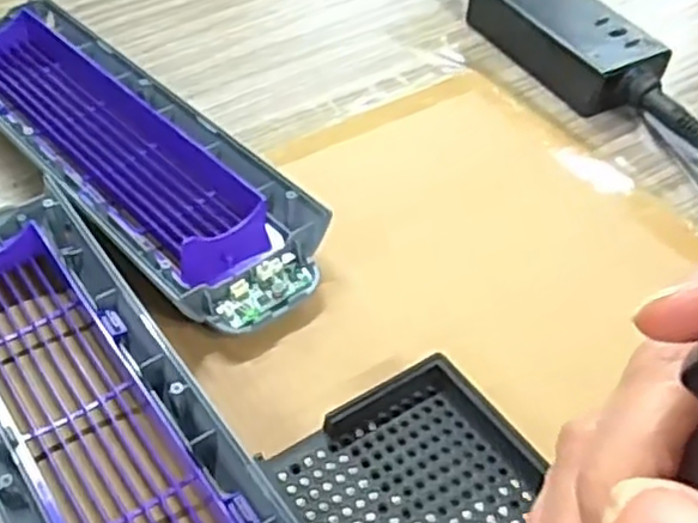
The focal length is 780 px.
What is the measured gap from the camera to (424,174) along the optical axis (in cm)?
43.4

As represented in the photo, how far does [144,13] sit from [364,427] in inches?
13.56

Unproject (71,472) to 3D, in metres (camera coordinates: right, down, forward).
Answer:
(-0.106, 0.080, 0.280)

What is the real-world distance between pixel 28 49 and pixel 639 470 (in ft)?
1.392

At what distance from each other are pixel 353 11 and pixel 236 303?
0.292m

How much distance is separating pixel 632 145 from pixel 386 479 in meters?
0.278

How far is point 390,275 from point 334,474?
0.124 metres

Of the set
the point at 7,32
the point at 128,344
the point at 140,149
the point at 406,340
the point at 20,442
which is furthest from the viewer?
the point at 7,32

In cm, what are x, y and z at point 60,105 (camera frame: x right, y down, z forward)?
(-16.0, -8.5, 42.2)

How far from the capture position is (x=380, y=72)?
49.8 cm

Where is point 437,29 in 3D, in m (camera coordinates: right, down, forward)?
(0.052, -0.147, 0.540)

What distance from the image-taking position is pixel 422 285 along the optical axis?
1.258 ft

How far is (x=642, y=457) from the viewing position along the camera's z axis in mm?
138

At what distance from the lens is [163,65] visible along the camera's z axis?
47.6 cm

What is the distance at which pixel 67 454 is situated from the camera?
0.285 m

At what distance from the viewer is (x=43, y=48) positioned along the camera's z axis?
454mm

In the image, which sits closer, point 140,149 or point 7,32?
point 140,149

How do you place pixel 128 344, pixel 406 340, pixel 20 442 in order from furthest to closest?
pixel 406 340, pixel 128 344, pixel 20 442

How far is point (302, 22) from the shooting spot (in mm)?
538

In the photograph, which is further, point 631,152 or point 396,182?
point 631,152

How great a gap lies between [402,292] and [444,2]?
274 mm

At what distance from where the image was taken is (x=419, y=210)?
41.8 cm

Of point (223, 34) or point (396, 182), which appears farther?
point (223, 34)
